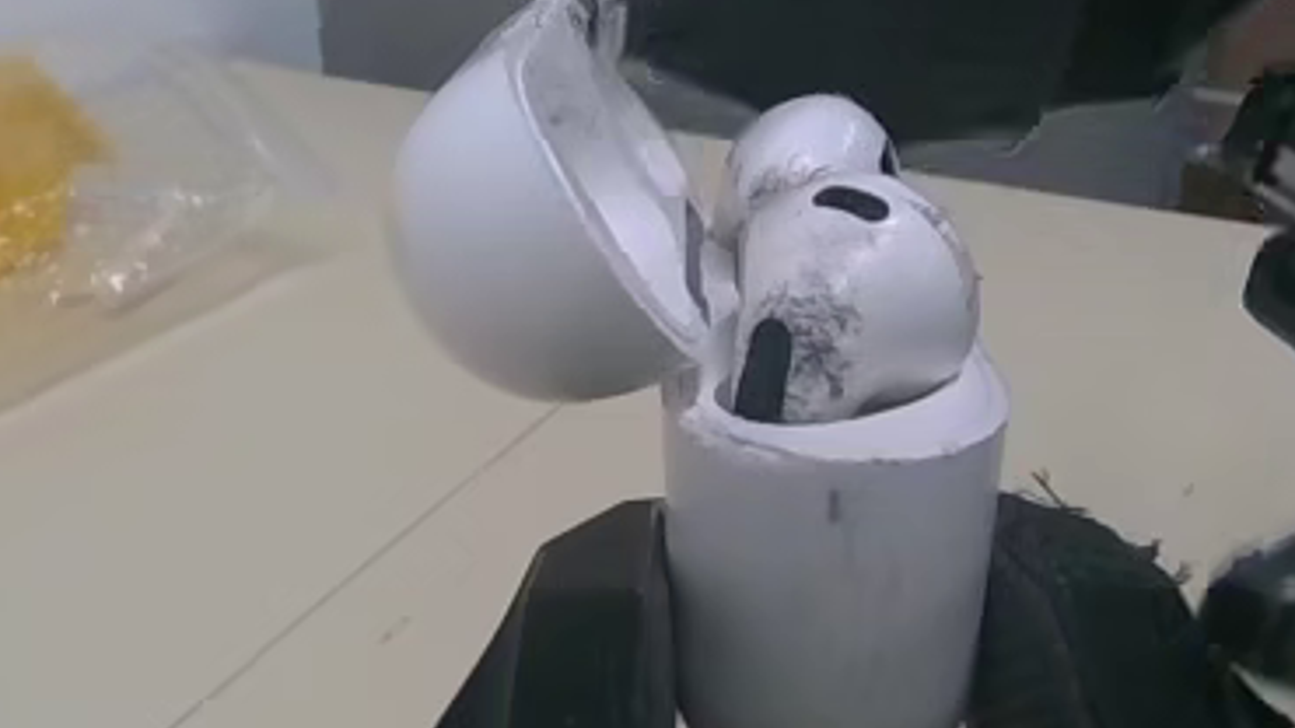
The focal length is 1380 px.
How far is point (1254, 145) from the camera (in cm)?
13.3
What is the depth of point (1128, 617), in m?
0.07
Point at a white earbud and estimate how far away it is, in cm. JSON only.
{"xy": [855, 278], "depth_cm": 7.5}
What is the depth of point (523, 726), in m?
0.07
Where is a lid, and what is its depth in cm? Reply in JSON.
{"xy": [551, 246], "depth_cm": 7.2}
